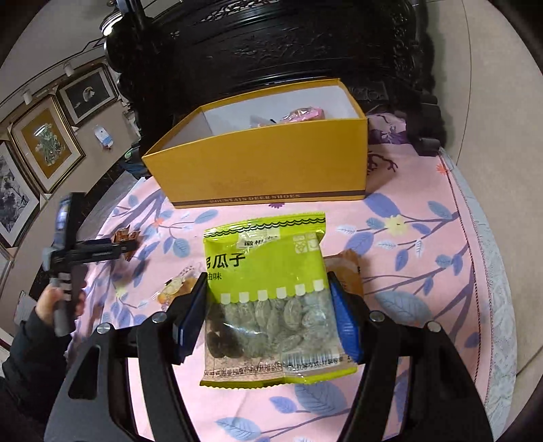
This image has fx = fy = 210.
Q1. Tell me the distance from the viewpoint to point column 124, row 135. In centimetres, please.
A1. 279.6 centimetres.

Q2. Estimate the distance that separates point column 124, row 135 and point column 373, row 162. In centimetres, please.
A2. 395.9 centimetres.

Q3. Depth estimate for point column 113, row 197, please. In centimetres, please.
A3. 237.6 centimetres.

